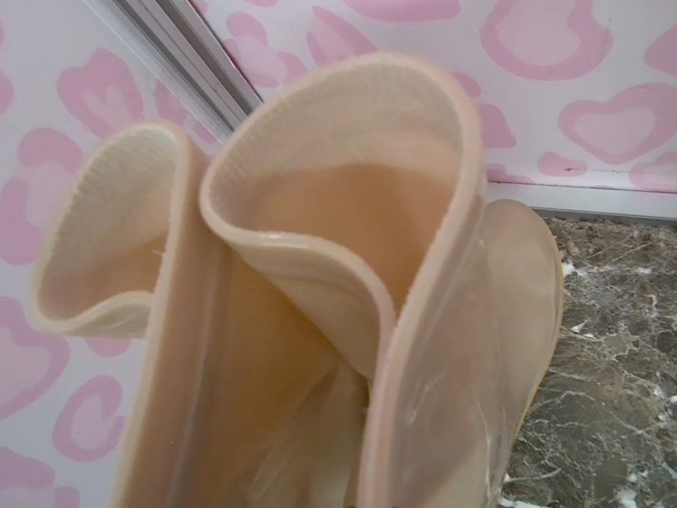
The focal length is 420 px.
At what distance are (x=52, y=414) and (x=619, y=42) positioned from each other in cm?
40.9

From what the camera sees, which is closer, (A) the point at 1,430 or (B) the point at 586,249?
(A) the point at 1,430

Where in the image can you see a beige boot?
(439,318)

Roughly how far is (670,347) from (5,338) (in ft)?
1.38

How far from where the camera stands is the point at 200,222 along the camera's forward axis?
0.09 metres

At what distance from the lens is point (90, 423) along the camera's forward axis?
31.4 cm

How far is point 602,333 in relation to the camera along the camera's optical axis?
0.936 ft

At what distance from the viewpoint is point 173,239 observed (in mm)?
84

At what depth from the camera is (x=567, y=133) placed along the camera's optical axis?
300 millimetres

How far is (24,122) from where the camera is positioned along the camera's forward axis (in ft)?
0.86

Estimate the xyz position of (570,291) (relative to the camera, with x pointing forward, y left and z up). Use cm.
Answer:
(30.4, -17.5, -2.7)

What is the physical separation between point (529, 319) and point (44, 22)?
0.34 m

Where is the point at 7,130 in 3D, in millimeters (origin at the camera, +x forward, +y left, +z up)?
(254, 181, 62)

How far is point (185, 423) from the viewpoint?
0.273 ft

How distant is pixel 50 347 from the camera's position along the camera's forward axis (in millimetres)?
286

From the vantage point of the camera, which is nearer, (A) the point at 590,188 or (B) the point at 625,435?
(B) the point at 625,435

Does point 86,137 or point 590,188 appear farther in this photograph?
point 590,188

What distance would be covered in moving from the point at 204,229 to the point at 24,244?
0.24 meters
